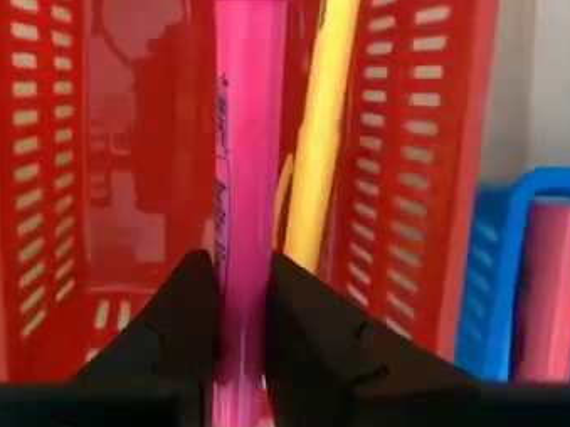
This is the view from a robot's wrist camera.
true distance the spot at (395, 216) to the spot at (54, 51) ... 10.5 centimetres
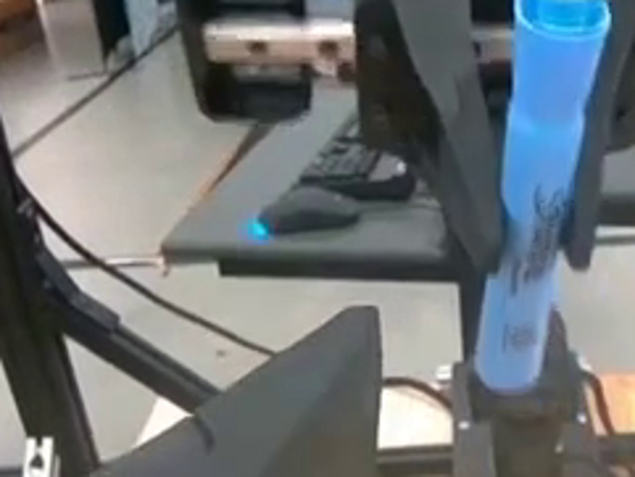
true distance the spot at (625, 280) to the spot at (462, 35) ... 251.5 centimetres
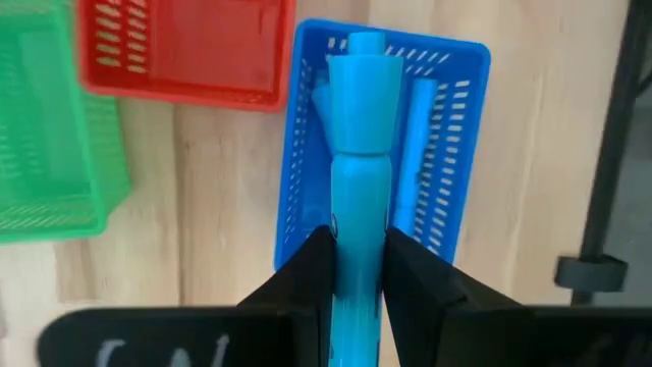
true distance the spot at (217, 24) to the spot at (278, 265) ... 17.1 centimetres
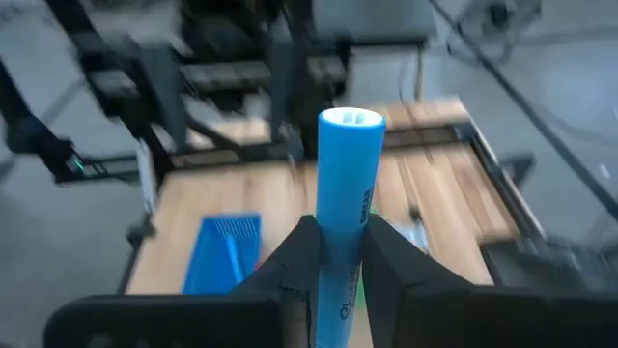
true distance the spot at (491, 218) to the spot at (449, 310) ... 63.8 centimetres
